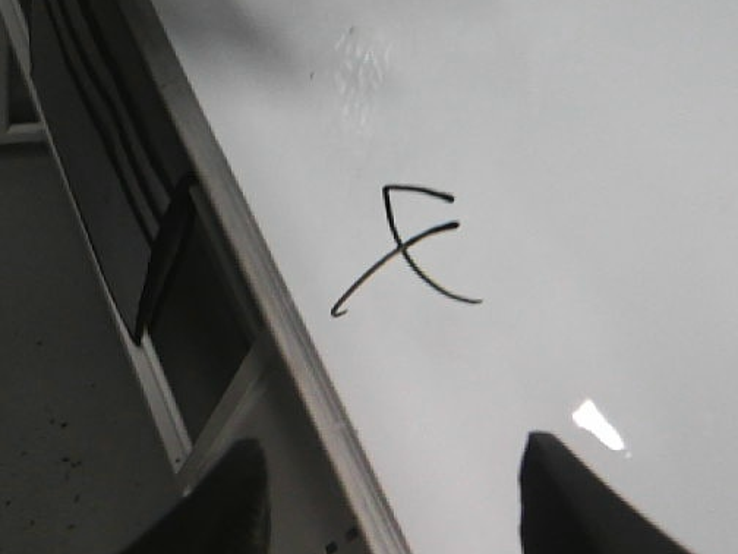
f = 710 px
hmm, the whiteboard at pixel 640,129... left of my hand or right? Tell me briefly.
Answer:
The lateral correction needed for the whiteboard at pixel 640,129 is to the right.
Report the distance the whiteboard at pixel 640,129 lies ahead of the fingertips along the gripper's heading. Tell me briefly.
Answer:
The approach-axis offset between the TCP and the whiteboard at pixel 640,129 is 0.240 m.
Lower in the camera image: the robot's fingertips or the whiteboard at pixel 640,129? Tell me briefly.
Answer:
In the camera image, the robot's fingertips appear lower than the whiteboard at pixel 640,129.
